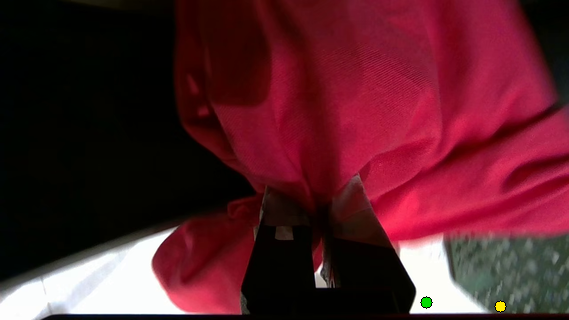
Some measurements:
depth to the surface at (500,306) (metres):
0.54
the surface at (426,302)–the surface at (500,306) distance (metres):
0.17
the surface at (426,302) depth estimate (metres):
0.69
